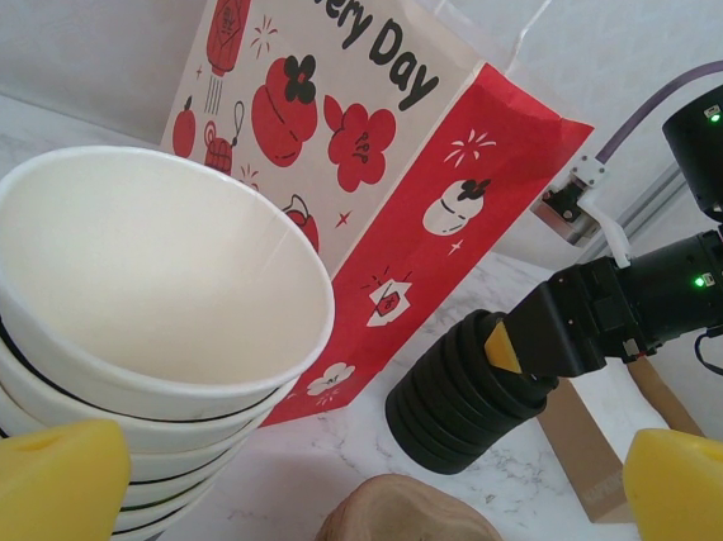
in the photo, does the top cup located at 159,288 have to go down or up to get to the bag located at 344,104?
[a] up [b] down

[a]

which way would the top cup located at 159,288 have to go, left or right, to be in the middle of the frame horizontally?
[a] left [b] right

[b]

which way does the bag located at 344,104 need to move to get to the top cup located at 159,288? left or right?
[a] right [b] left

[b]

